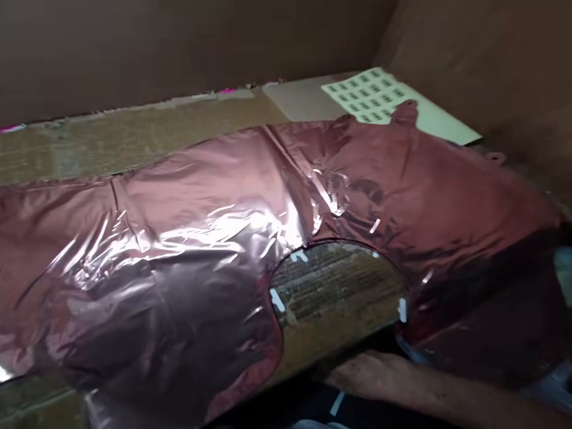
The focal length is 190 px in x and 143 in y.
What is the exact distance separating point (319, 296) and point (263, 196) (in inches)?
7.28

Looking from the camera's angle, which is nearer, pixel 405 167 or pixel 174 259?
pixel 174 259

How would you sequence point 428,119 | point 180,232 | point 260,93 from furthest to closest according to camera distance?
point 260,93, point 428,119, point 180,232

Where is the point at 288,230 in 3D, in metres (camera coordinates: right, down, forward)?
(0.004, 0.028, 0.249)

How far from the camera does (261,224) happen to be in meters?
0.253

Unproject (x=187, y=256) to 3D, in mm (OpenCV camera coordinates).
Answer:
(-119, 68, 235)

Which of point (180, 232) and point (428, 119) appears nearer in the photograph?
point (180, 232)

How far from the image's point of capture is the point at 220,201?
10.55 inches

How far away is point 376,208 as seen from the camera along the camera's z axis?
26.7cm

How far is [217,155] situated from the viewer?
30.5 cm

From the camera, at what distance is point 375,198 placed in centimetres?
27.4

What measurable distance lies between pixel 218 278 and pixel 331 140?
33.2 cm

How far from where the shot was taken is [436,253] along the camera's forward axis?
0.236 meters

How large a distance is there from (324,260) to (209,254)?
0.472 ft

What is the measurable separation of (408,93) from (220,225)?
0.492m

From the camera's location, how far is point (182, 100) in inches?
14.60

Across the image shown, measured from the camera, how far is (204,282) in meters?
0.223

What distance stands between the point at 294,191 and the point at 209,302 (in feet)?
0.679

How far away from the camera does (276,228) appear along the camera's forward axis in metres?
0.250

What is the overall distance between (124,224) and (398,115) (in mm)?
517

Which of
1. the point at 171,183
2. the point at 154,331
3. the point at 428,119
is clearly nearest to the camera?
the point at 154,331

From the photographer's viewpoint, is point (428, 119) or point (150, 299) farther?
point (428, 119)

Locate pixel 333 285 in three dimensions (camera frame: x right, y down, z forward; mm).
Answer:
(59, 114, 224)
